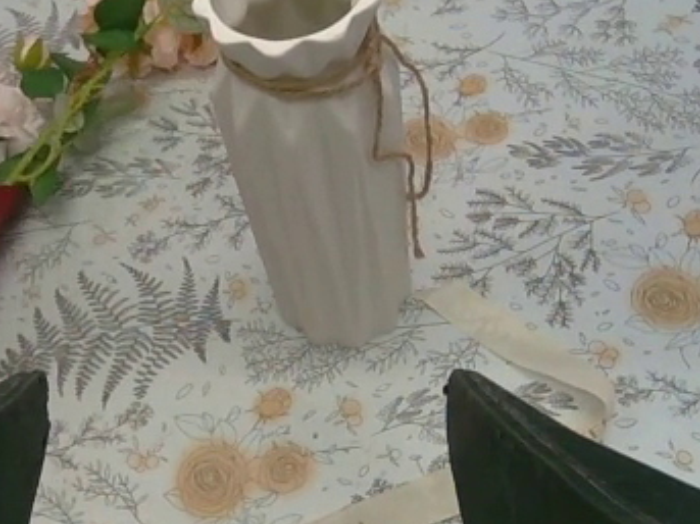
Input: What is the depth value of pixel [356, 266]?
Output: It's about 15.7 inches away.
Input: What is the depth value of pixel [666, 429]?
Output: It's about 17.4 inches away.
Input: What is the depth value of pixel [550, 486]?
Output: It's about 3.9 inches away.
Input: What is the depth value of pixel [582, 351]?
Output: It's about 18.4 inches away.
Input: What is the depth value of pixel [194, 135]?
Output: It's about 22.6 inches away.
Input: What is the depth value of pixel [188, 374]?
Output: It's about 18.8 inches away.
